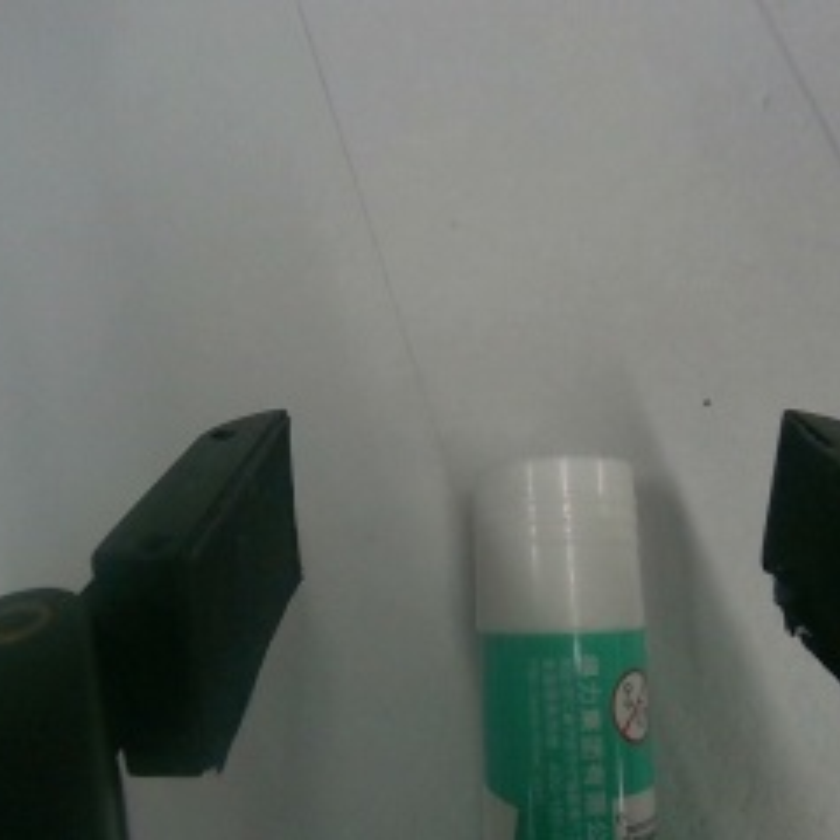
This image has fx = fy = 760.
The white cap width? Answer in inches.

Approximately 0.9 inches.

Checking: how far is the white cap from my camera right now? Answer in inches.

Approximately 4.3 inches.

